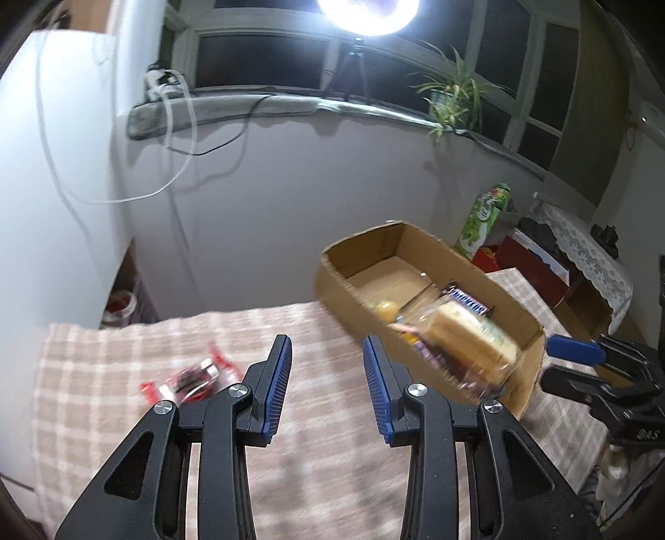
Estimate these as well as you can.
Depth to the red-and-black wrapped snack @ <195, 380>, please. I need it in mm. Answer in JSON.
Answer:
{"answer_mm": 173}
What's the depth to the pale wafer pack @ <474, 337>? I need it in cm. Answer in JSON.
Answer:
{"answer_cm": 20.2}
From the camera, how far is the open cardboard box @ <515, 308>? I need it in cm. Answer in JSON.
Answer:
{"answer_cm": 25.7}
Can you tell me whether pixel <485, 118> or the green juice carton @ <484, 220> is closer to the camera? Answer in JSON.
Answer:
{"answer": "green juice carton @ <484, 220>"}
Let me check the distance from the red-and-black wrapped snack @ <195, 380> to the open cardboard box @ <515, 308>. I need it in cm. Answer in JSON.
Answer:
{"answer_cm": 35.5}
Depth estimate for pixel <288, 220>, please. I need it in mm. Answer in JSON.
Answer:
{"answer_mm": 643}
